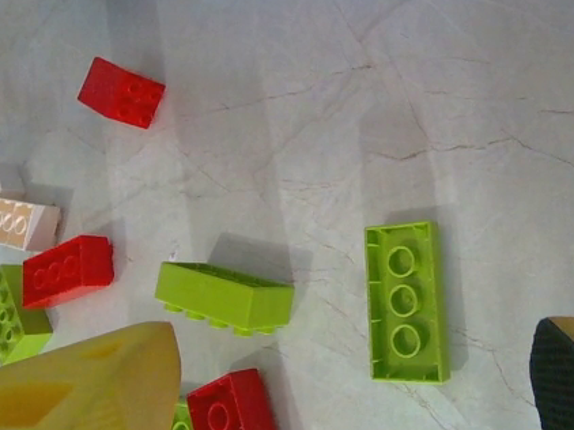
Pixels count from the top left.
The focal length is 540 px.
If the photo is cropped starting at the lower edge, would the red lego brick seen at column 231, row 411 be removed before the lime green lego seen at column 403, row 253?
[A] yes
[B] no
A
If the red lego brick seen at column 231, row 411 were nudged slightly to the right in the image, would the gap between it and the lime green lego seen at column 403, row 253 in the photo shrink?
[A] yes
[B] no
A
